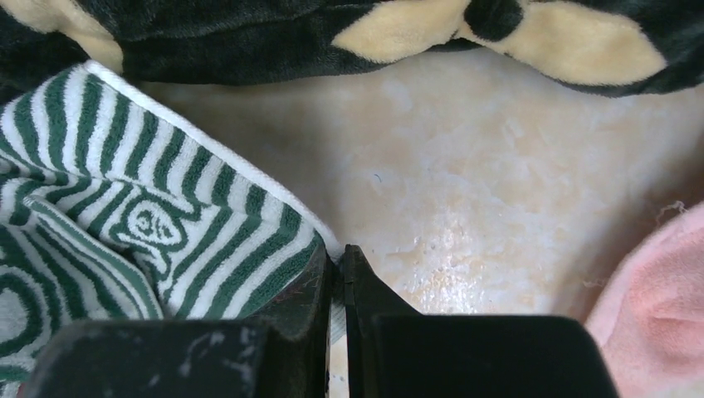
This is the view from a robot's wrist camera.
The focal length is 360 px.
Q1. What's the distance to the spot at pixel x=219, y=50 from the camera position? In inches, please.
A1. 6.9

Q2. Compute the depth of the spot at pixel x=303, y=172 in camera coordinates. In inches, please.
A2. 9.7

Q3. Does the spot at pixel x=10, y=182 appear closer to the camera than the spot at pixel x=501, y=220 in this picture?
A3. Yes.

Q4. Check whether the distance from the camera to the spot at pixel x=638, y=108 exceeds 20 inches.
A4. No.

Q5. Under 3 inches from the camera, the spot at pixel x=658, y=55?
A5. No.

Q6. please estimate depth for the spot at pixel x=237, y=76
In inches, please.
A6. 7.5

